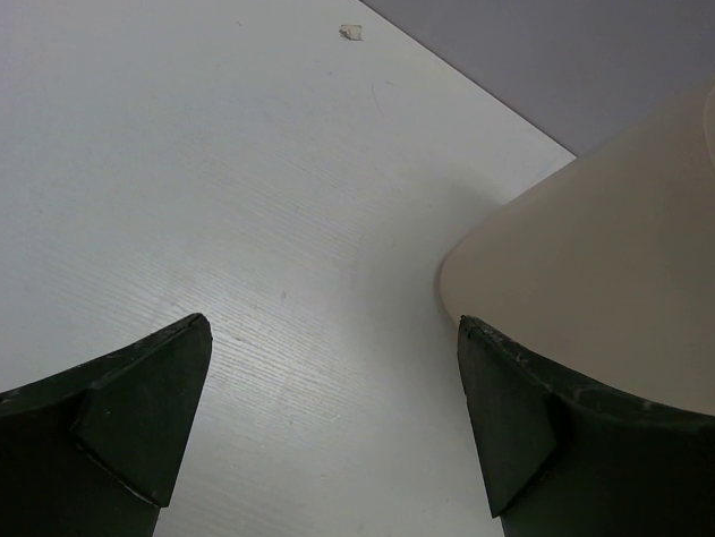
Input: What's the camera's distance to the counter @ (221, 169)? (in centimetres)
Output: Somewhere near 37.5 centimetres.
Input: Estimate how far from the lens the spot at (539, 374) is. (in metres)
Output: Looks like 0.093 metres.
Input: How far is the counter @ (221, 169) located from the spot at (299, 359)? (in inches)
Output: About 6.8 inches, straight-line.
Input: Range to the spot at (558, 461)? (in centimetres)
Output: Approximately 7.8 centimetres.
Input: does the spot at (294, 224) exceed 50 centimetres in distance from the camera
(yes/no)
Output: no
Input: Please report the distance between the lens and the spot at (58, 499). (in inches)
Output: Somewhere near 2.8 inches.
